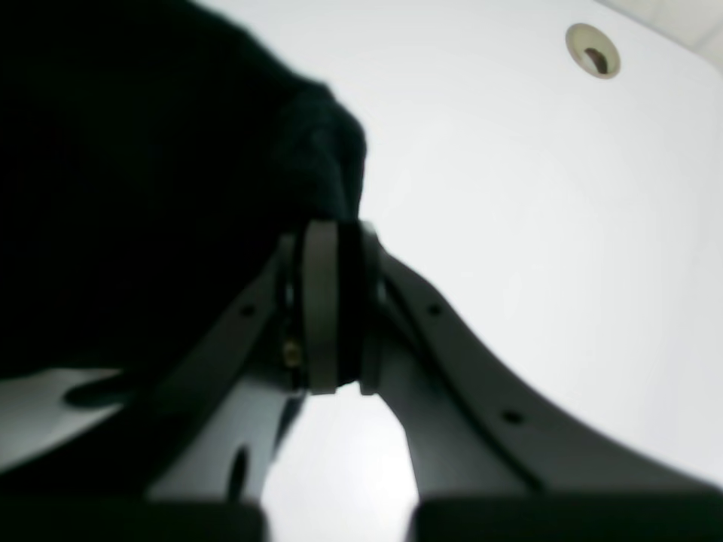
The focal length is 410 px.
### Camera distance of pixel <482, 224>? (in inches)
Looks like 12.3 in.

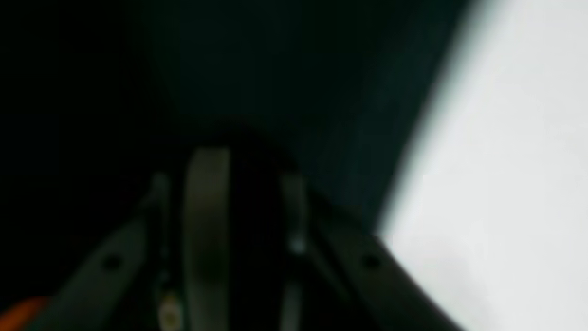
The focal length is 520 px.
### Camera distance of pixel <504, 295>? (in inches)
Looks like 5.5 in.

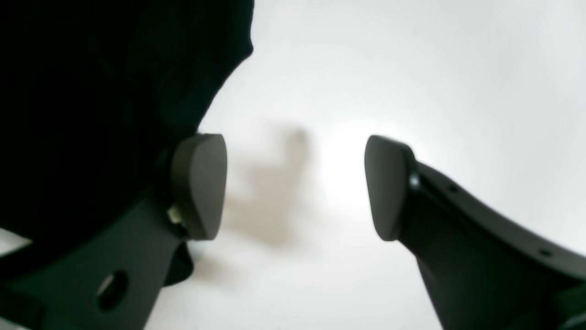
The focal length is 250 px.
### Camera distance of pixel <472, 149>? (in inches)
Looks like 6.3 in.

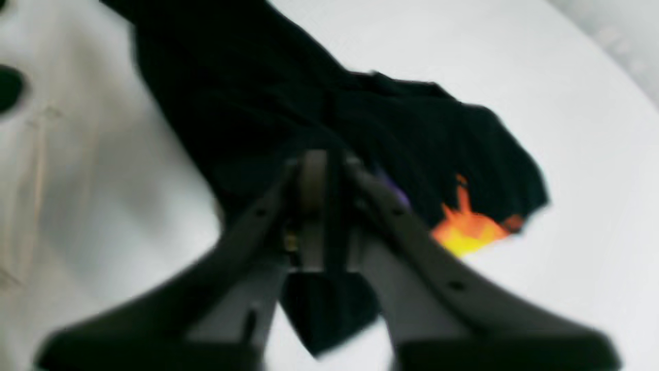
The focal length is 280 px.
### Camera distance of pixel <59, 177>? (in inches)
Looks like 8.2 in.

